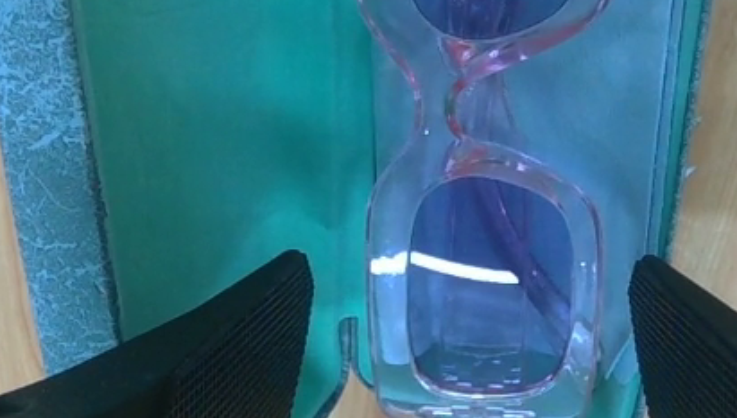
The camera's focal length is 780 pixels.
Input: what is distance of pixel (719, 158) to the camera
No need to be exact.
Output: About 15 cm from the camera.
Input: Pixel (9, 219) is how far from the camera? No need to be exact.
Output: Around 24 cm.
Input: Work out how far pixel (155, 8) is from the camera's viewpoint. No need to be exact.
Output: Pixel (155, 8) sits about 10 cm away.
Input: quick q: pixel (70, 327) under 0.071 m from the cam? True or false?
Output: false
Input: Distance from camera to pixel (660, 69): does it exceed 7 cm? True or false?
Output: true
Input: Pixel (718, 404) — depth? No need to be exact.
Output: It's roughly 9 cm from the lens.
